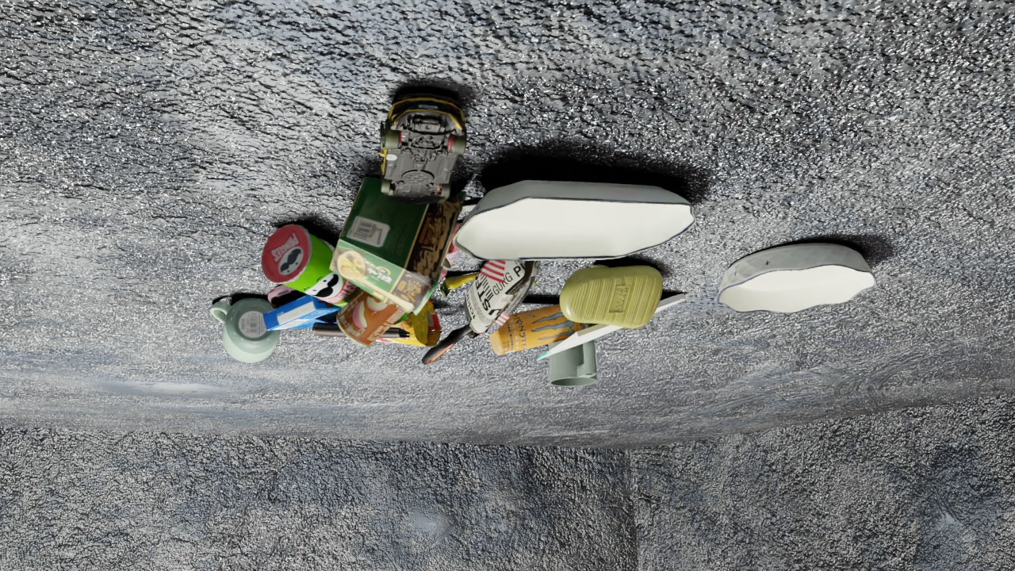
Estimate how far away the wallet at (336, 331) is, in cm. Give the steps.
Edge pixels: (312, 328), (407, 331)
Physical size across the line of sight ≈ 13.6 cm
Apparent size = √((407 - 312)² + (331 - 328)²) = 95 px
Focal length ≈ 730 px
Depth = focal length · physical size / apparent size = 730 · 13.6 / 95 = 104.5 cm
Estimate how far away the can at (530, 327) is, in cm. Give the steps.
Edge pixels: (490, 344), (582, 324)
Physical size across the line of sight ≈ 14.7 cm
Apparent size = √((582 - 490)² + (344 - 324)²) = 94 px
Depth = focal length · physical size / apparent size = 730 · 14.7 / 94 = 114.2 cm
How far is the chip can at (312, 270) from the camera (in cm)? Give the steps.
Edge pixels: (262, 252), (356, 286)
Physical size across the line of sight ≈ 12.7 cm
Apparent size = √((356 - 262)² + (286 - 252)²) = 100 px
Depth = focal length · physical size / apparent size = 730 · 12.7 / 100 = 92.7 cm
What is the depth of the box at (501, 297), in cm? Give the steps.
Edge pixels: (528, 260), (477, 334)
Physical size across the line of sight ≈ 11.7 cm
Apparent size = √((528 - 477)² + (334 - 260)²) = 90 px
Depth = focal length · physical size / apparent size = 730 · 11.7 / 90 = 94.9 cm
